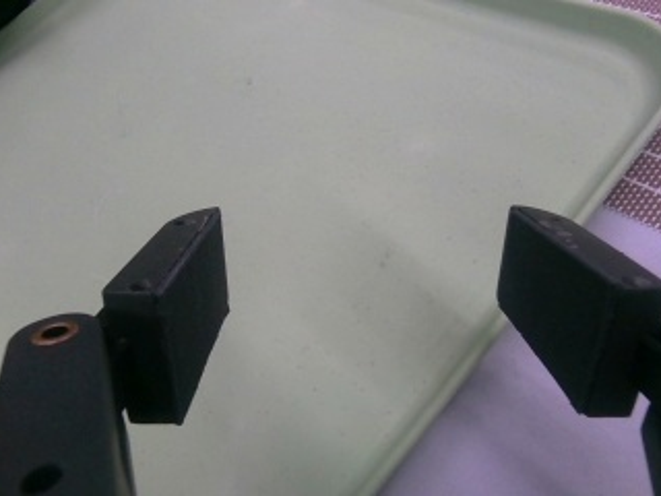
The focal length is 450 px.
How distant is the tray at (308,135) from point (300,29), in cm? About 7.5 centimetres
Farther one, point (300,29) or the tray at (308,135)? Point (300,29)
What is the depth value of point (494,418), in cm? About 12.3 centimetres
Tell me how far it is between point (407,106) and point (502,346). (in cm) About 10.5 centimetres
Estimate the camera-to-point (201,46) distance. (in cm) About 25.2 centimetres
